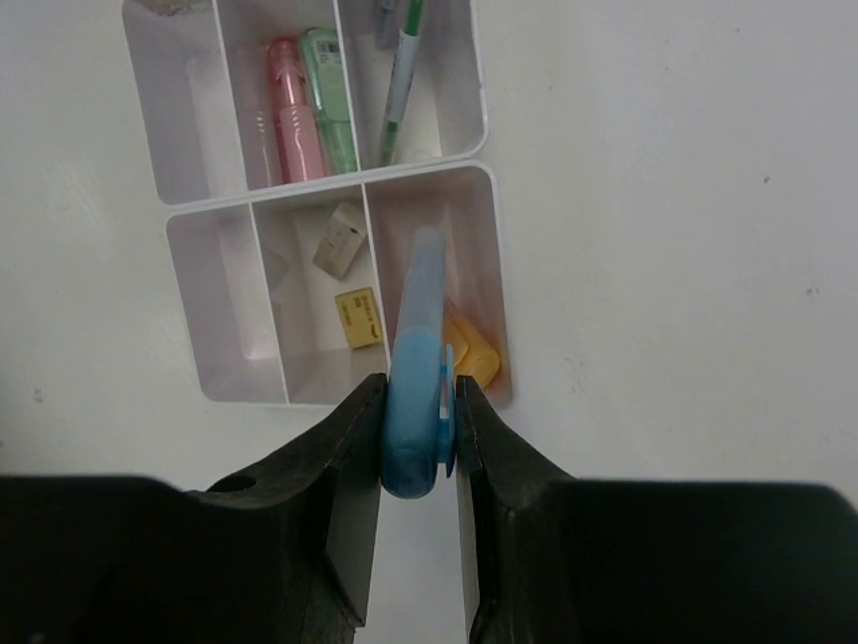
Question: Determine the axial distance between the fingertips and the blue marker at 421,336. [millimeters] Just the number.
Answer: 12

